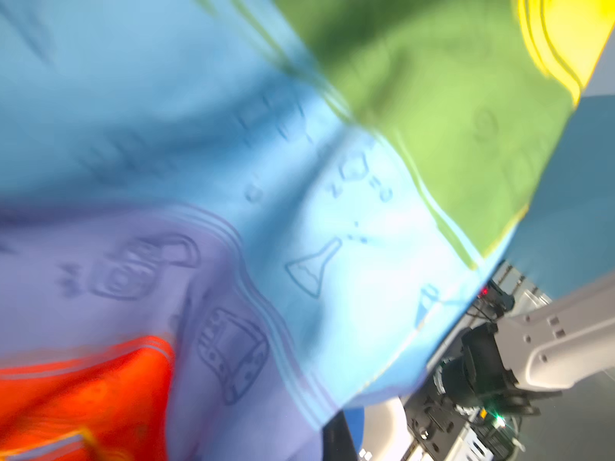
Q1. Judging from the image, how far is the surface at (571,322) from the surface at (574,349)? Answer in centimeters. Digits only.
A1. 1.9

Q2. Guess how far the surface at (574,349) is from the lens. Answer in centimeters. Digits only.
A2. 18.6

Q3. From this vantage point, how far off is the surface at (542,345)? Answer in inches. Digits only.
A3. 8.1

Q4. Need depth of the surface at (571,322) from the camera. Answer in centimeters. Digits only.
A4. 19.0

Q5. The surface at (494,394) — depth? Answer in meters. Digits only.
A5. 0.247

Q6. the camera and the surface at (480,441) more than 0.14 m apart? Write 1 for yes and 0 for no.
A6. 1

